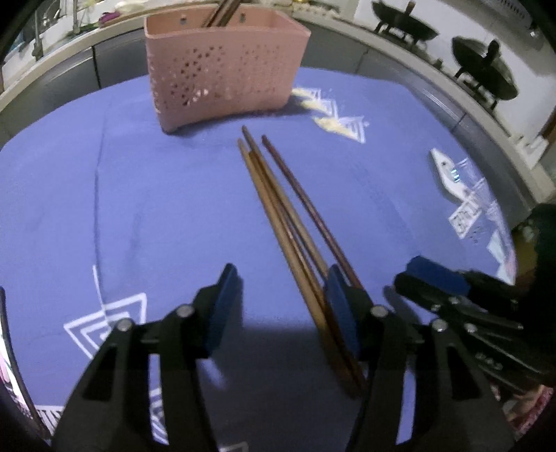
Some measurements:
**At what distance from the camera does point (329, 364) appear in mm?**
Looks like 118 millimetres.

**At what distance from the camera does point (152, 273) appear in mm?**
Looks like 119 millimetres.

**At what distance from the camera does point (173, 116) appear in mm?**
Looks like 168 millimetres.

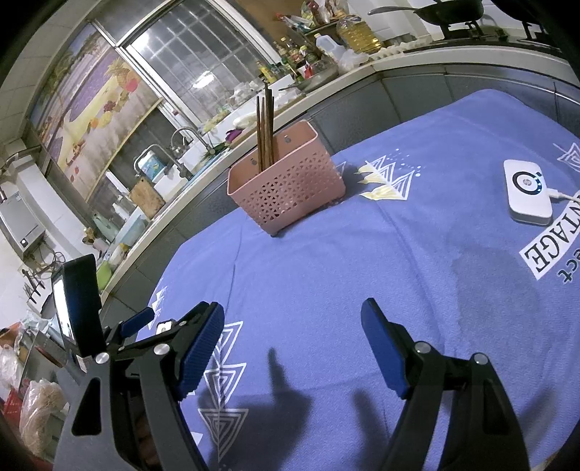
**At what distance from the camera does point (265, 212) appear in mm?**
Looks like 344 millimetres.

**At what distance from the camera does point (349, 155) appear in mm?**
Looks like 420 millimetres.

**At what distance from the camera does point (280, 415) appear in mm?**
Looks like 175 millimetres.

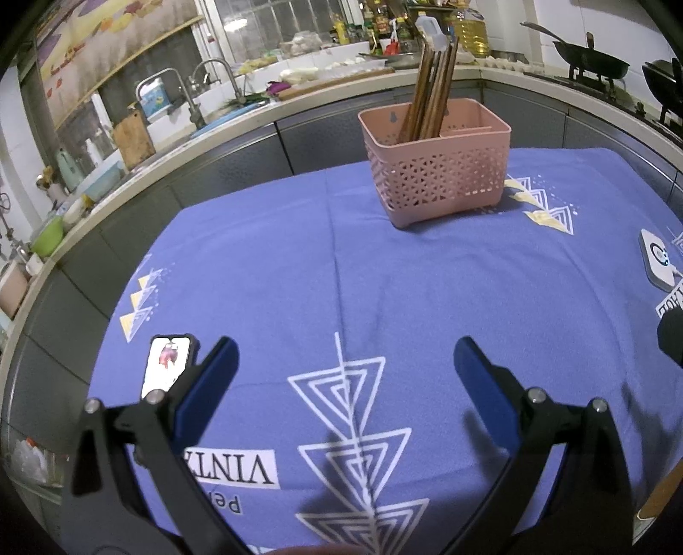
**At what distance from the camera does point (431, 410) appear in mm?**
Looks like 167 millimetres.

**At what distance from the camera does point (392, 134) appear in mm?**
Looks like 294 millimetres.

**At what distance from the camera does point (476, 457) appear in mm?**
Looks like 135 millimetres.

